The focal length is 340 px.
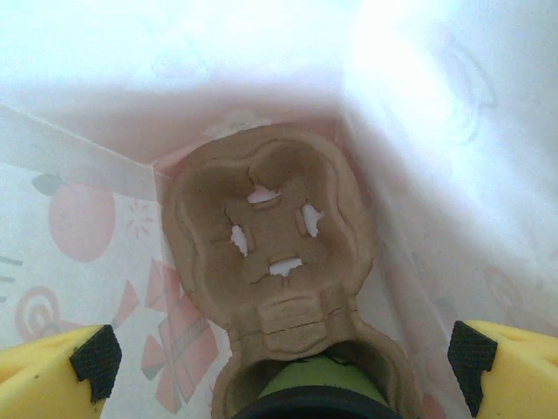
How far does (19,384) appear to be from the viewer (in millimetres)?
62

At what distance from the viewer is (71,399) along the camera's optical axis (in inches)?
2.92

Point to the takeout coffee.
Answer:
(305, 384)

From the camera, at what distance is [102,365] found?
3.39 inches

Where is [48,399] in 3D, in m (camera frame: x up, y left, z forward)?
(-0.038, 0.047, 0.067)

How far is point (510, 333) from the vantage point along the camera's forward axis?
80 mm

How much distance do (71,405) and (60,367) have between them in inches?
0.42

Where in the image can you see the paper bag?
(453,130)

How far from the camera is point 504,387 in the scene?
0.073 meters

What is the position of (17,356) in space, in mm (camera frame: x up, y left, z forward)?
(-32, 57, 72)

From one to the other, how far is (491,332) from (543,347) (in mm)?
10

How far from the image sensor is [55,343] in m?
0.079

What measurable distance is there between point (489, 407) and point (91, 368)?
3.73 inches

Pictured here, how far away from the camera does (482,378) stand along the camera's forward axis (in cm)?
8.1

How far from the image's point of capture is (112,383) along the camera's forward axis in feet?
0.299

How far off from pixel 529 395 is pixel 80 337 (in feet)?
0.322

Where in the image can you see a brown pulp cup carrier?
(270, 227)
